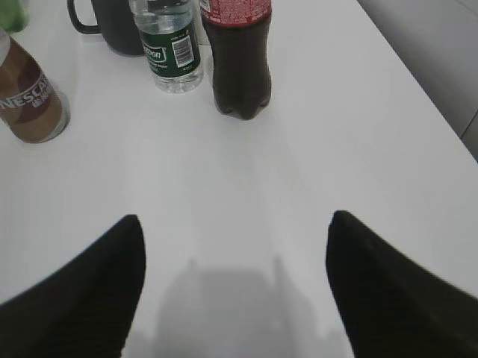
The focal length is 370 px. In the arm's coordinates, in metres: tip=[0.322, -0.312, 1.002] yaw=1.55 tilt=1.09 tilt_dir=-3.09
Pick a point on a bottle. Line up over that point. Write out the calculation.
Bottle: at (28, 94)
Spot straight below the gripper: (264, 345)
Gap right in the picture ≈ -0.189 m
Gap up in the picture ≈ 0.194 m
Picture right, in the arm's axes = (cos(yaw), sin(yaw)) = (cos(1.55), sin(1.55)) = (0.021, 1.000)
Picture up, in the arm's axes = (-sin(yaw), cos(yaw)) = (-1.000, 0.021)
Move = gap right × picture right + gap up × picture up = -0.189 × (0.021, 1.000) + 0.194 × (-1.000, 0.021) = (-0.198, -0.185) m
New position = tip + move = (0.322, -0.312) + (-0.198, -0.185) = (0.124, -0.497) m
Length of the move = √((-0.198)² + (-0.185)²) = 0.271 m
Lined up before moving (within 0.02 m)? 0.271 ≥ 0.02, so no
